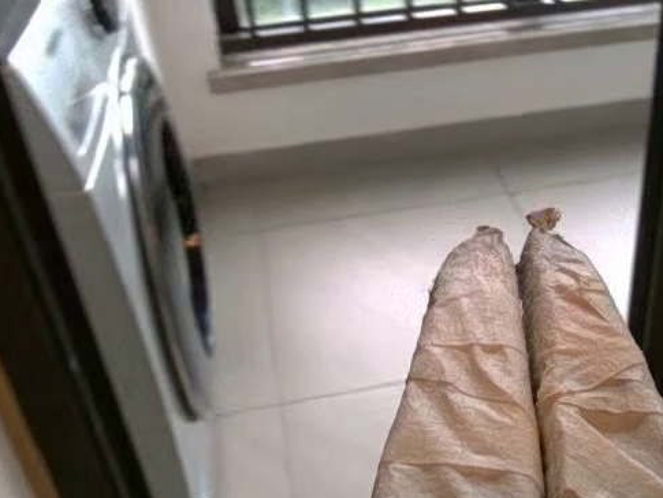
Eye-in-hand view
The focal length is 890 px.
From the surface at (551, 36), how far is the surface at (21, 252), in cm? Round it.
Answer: 189 centimetres
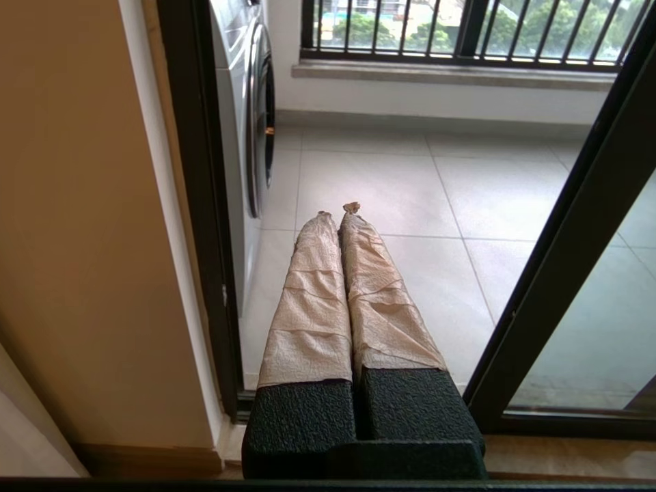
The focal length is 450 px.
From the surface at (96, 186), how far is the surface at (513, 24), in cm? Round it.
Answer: 214 centimetres
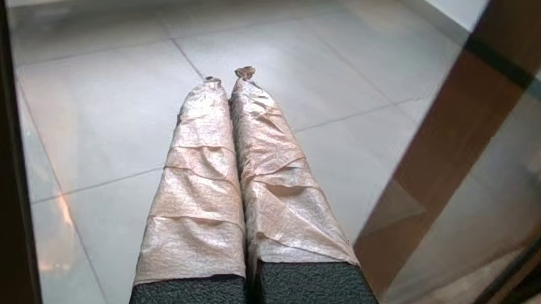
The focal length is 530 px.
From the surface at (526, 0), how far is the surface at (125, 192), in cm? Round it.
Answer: 117 centimetres
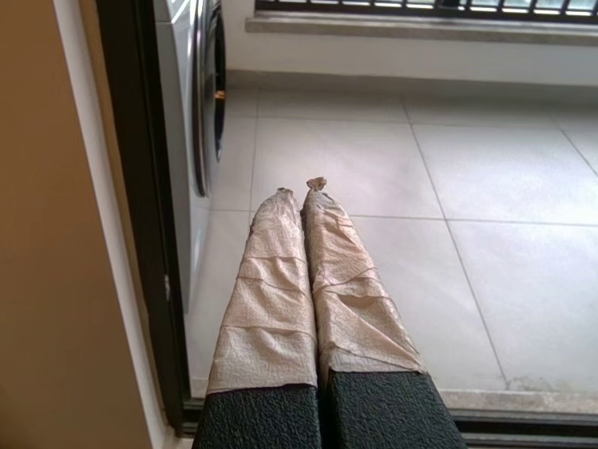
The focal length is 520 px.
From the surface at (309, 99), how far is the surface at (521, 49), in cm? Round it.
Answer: 87 centimetres
